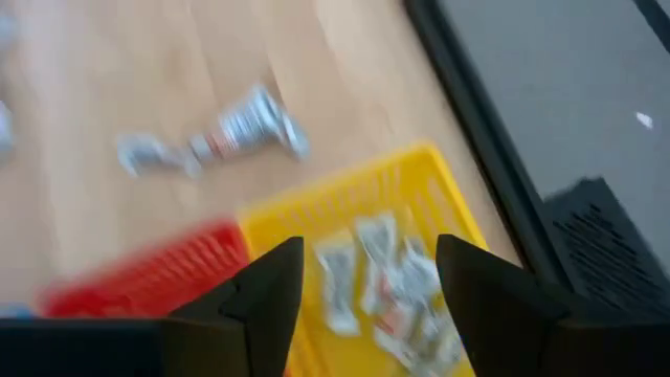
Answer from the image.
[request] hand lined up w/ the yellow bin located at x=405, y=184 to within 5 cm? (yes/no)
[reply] yes
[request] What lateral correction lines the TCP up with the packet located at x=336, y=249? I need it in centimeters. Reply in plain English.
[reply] Centering the tool tip on the packet located at x=336, y=249 calls for a sideways translation of 1.0 cm left.
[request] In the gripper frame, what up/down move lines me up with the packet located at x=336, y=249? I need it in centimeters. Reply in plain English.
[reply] In the tool frame, the vertical correction needed to align with the packet located at x=336, y=249 is 5.3 cm down.
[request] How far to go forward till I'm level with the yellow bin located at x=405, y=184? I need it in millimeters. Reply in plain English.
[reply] To be level with the yellow bin located at x=405, y=184, the gripper must still advance 96 mm.
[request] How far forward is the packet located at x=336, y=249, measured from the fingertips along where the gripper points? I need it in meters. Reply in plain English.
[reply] The forward offset of the packet located at x=336, y=249 from the gripper's fingertips along the gripper's axis is 0.091 m.
